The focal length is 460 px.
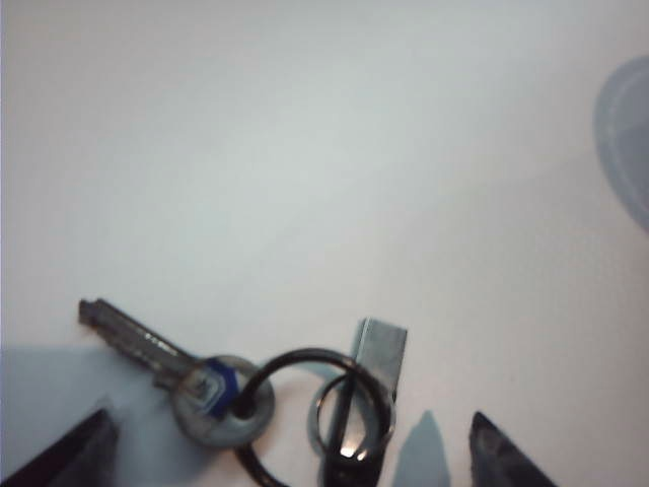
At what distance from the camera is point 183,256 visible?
12.4cm

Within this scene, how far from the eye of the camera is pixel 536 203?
0.489 ft

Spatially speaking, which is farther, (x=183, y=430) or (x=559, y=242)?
(x=559, y=242)

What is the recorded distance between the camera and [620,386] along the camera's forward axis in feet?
0.429

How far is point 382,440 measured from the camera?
0.109 meters

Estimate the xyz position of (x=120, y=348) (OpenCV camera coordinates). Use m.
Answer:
(-0.051, 0.025, 0.111)

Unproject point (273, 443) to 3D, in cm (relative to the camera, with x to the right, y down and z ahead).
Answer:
(-1.4, 4.7, 11.0)

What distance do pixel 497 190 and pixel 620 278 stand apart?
4.6cm

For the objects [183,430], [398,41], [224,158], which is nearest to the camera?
[183,430]

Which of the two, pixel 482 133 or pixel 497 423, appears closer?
pixel 497 423

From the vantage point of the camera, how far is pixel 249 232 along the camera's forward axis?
0.129 m

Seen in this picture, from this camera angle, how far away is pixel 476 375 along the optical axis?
12.5 centimetres

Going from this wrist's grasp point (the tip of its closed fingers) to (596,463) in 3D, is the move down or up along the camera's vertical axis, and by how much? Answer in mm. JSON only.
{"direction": "down", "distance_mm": 20}

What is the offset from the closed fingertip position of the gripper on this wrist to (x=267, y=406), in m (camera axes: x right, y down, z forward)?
(-0.006, -0.001, 0.011)

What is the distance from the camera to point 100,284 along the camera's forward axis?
0.118m

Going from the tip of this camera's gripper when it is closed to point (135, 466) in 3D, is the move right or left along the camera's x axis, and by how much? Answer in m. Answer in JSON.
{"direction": "left", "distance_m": 0.035}

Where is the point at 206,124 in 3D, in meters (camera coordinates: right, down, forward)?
(-0.038, -0.037, 0.140)

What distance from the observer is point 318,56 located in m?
0.157

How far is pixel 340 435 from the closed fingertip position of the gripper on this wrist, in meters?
0.020

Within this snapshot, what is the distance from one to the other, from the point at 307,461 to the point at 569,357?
79 millimetres

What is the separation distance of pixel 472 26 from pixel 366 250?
102 mm

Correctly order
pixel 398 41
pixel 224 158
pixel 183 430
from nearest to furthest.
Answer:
pixel 183 430 < pixel 224 158 < pixel 398 41

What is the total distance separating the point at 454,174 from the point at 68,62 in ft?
0.407

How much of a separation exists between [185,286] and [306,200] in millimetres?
42

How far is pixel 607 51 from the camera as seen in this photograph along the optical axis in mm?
182

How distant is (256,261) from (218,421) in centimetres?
4.3

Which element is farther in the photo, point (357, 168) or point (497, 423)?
point (357, 168)
